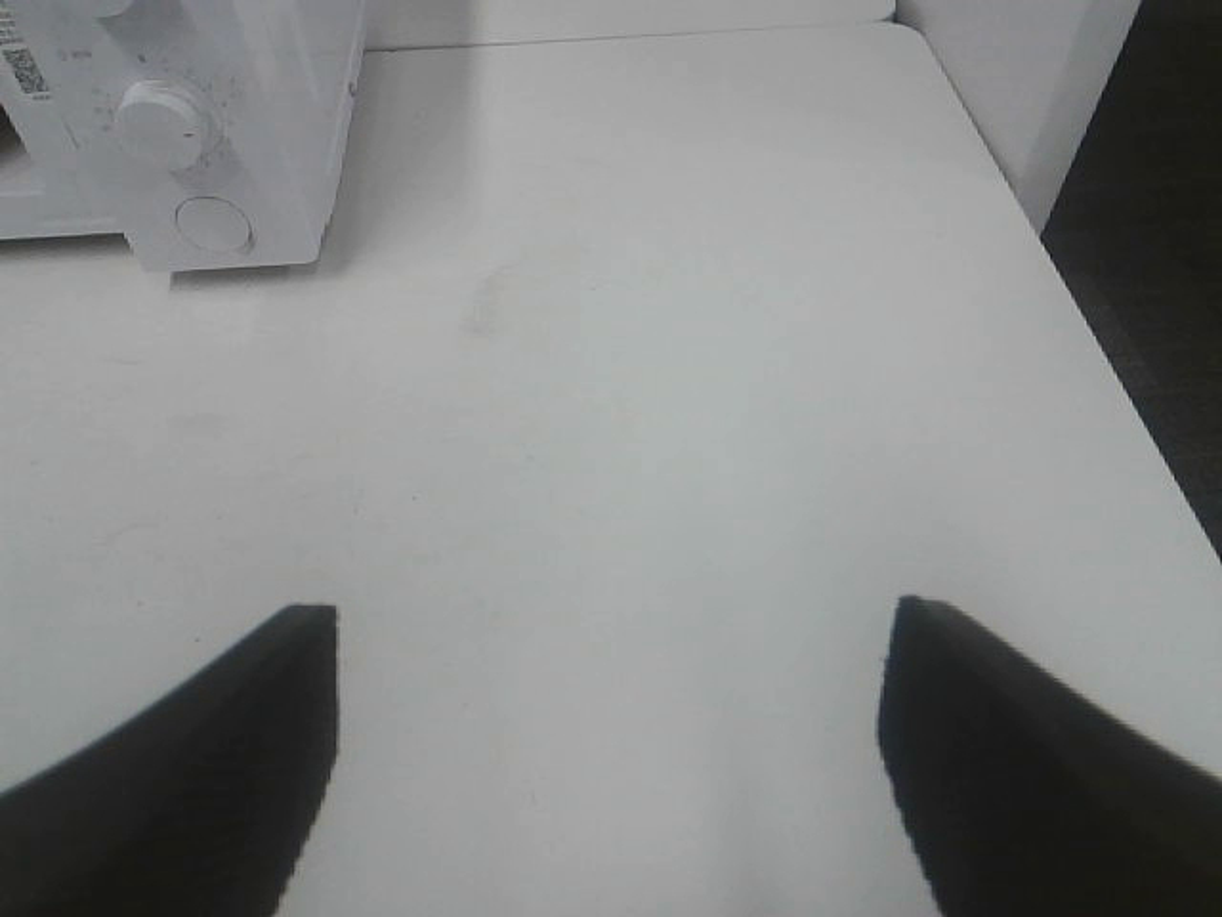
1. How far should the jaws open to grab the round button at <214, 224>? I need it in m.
0.035 m
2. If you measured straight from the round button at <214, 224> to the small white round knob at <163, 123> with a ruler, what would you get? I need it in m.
0.070 m
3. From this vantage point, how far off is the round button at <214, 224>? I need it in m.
0.485 m
